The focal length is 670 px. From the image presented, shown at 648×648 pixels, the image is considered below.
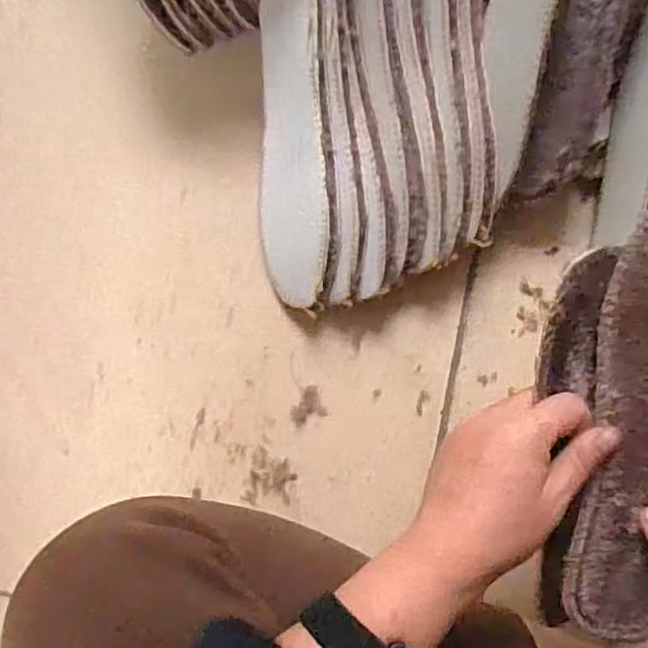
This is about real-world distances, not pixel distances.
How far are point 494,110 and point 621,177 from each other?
10.9 centimetres

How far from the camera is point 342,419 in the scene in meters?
0.563

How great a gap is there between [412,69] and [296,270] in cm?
17.6

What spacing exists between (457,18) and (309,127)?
0.136m

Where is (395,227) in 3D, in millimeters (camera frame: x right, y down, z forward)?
(57, -74, 533)

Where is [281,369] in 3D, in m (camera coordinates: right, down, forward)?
(-0.034, 0.041, 0.584)

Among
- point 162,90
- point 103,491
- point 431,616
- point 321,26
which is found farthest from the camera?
point 162,90

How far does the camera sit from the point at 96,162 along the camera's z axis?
66.9cm

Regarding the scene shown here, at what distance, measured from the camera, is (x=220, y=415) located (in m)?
0.590

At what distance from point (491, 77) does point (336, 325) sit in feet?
0.740

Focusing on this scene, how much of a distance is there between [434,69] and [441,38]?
0.022m

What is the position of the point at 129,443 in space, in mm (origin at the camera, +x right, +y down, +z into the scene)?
(-167, 106, 604)

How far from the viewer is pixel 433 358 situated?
0.555 metres

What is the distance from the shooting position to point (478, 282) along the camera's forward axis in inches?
21.95

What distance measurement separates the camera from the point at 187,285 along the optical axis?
24.56 inches

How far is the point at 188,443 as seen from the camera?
591mm

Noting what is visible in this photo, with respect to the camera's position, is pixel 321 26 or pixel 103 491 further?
pixel 103 491

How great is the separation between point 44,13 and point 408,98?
0.384 m

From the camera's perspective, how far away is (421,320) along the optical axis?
1.841 feet

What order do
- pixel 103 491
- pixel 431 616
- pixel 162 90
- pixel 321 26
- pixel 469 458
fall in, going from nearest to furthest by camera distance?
pixel 431 616, pixel 469 458, pixel 321 26, pixel 103 491, pixel 162 90

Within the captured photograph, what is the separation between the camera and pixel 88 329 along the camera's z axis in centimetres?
63.9

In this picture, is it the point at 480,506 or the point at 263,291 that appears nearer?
the point at 480,506
